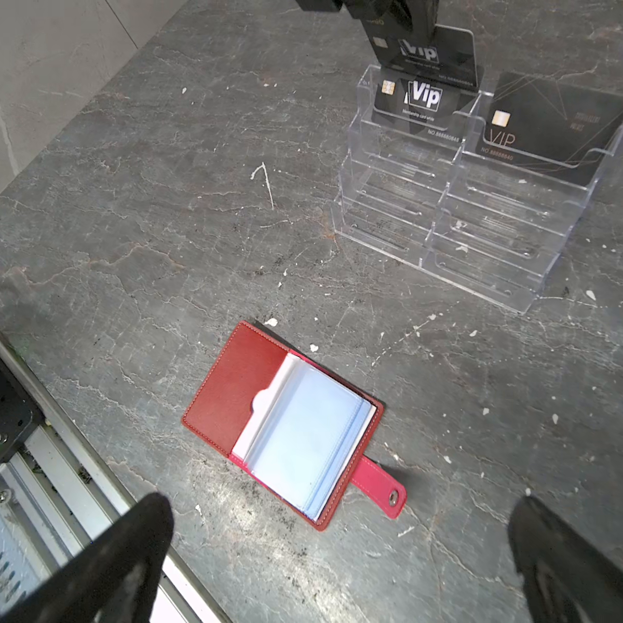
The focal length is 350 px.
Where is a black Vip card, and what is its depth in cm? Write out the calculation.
Location: (552, 120)
Opposite edges: (489, 108), (609, 143)
Size in the image = sqrt((609 - 489)^2 + (143 - 108)^2) = 125 px
Real size: about 8.5 cm
Distance from the camera = focal length * real size / size in the image = 350 * 8.5 / 125 = 23.8 cm
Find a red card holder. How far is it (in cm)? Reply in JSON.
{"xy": [251, 357], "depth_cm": 32.7}
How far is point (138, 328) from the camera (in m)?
0.38
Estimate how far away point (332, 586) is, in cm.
26.4
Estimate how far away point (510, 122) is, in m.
0.26
